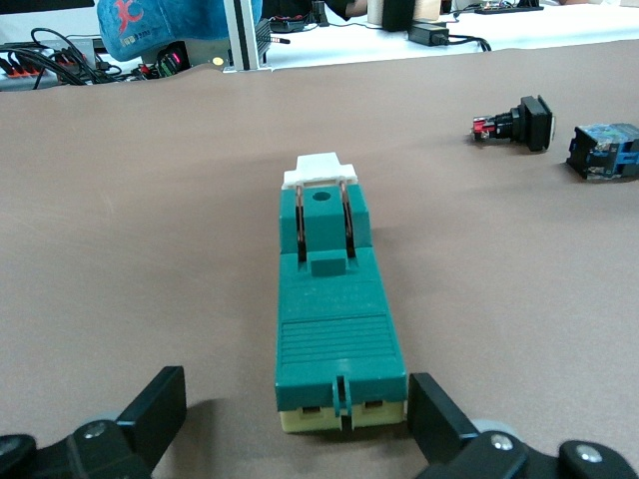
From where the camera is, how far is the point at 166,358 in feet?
0.561

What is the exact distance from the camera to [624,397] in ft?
0.473

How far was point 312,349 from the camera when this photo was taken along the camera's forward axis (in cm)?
13.4

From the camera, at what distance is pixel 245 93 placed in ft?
1.731

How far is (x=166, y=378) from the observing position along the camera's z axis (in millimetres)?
138

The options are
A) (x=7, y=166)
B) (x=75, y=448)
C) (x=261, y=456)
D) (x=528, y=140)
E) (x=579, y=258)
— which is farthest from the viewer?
(x=7, y=166)

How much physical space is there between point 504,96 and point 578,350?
38.7 centimetres

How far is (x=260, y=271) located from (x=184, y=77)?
542 millimetres

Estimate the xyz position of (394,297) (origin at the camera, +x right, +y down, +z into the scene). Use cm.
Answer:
(3.6, 2.7, 19.4)

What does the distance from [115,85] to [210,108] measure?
10.00 inches

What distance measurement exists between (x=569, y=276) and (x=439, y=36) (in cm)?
74.4

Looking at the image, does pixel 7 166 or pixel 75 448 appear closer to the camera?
pixel 75 448

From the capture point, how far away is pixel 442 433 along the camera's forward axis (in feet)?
0.376

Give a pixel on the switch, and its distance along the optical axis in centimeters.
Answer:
[335, 298], 15.2 centimeters

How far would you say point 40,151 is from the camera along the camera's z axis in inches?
15.48

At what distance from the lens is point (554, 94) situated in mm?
456

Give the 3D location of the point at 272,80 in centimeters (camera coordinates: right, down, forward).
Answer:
(-7.6, -24.6, 57.9)
